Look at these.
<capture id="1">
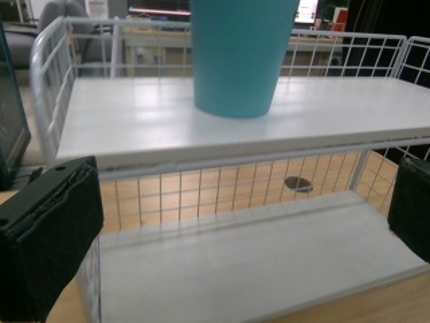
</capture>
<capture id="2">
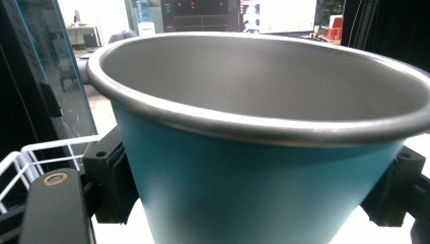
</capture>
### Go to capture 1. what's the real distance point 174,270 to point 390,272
About 26.5 centimetres.

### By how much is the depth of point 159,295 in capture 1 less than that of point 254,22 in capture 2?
146.2 centimetres.

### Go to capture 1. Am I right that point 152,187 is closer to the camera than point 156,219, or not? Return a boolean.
False

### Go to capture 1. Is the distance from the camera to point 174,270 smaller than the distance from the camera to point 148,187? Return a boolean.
True

